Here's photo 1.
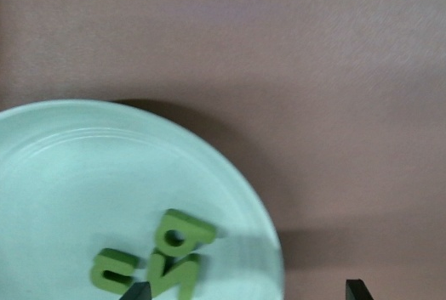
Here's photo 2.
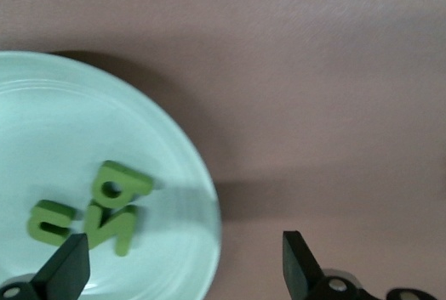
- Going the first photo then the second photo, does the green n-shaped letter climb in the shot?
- Yes
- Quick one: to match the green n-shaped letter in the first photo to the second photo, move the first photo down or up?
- Up
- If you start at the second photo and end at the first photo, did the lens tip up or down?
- Up
